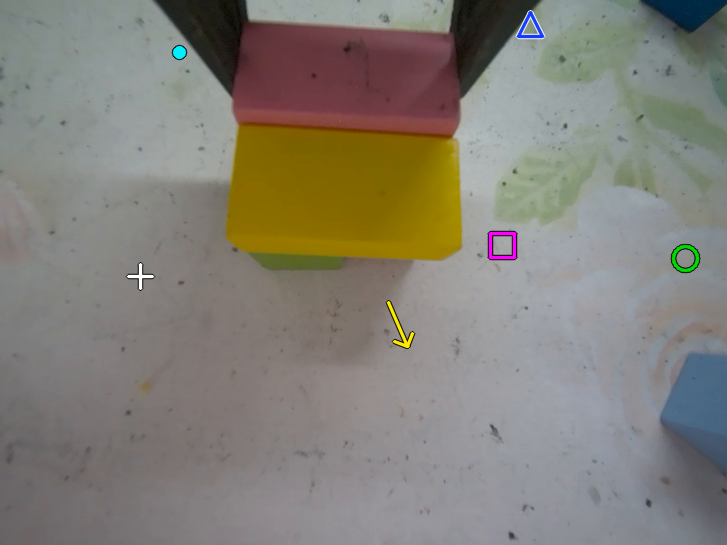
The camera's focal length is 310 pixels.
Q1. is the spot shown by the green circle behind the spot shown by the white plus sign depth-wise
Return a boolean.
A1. true

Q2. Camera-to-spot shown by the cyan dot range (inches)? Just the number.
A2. 5.1

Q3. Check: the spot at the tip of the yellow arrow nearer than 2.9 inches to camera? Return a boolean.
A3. false

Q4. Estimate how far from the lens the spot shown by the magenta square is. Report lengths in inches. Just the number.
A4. 5.0

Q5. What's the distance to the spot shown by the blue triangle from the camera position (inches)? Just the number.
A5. 5.8

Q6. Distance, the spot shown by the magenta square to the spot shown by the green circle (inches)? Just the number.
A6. 3.1

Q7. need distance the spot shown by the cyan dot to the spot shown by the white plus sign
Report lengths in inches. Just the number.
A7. 3.7

